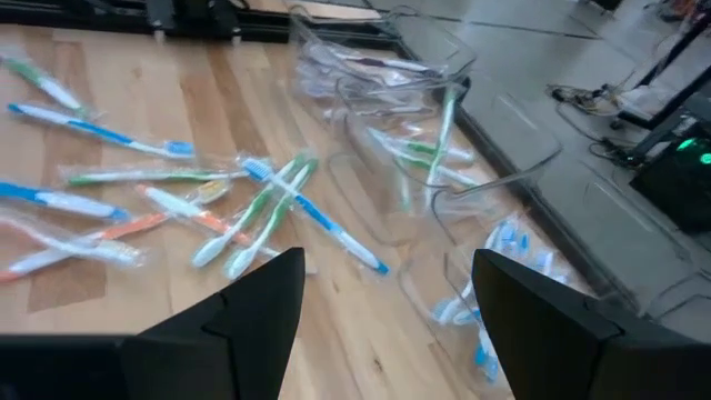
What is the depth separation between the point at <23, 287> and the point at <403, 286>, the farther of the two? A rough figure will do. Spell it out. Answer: Ten centimetres.
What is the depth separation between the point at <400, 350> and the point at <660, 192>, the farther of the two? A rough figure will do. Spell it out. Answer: Two hundred nine centimetres.
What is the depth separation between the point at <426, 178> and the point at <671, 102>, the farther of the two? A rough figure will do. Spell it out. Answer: Two hundred twenty centimetres.
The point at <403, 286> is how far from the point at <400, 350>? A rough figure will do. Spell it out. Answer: Six centimetres.
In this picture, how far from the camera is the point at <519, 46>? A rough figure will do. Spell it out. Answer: Three hundred seventy centimetres.
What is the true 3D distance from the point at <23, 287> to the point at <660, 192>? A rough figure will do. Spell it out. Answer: Three hundred fourteen centimetres.
